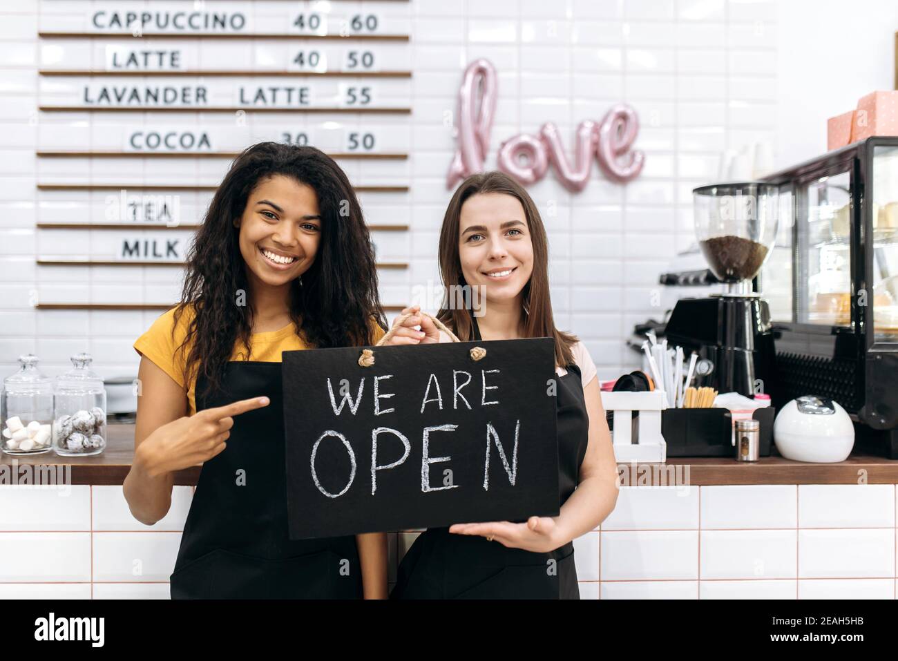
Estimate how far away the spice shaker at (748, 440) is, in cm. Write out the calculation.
Edges: (747, 419), (747, 462)
Physical size ~ 10.2 cm
Apparent size = 462 - 419 = 43 px
Focal length ~ 690 px
Distance from the camera = focal length * physical size / apparent size = 690 * 10.2 / 43 = 163.7 cm
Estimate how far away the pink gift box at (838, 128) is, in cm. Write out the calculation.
Edges: (853, 111), (828, 150)
Physical size ~ 13.8 cm
Apparent size = sqrt((853 - 828)**2 + (150 - 111)**2) = 46 px
Distance from the camera = focal length * physical size / apparent size = 690 * 13.8 / 46 = 207.0 cm
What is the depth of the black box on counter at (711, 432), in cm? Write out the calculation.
Edges: (661, 433), (773, 432)
Physical size ~ 27.6 cm
Apparent size = sqrt((773 - 661)**2 + (433 - 432)**2) = 112 px
Distance from the camera = focal length * physical size / apparent size = 690 * 27.6 / 112 = 170.0 cm
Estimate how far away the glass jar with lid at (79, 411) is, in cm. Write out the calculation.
Edges: (80, 354), (79, 456)
Physical size ~ 24.5 cm
Apparent size = sqrt((80 - 79)**2 + (456 - 354)**2) = 102 px
Distance from the camera = focal length * physical size / apparent size = 690 * 24.5 / 102 = 165.7 cm
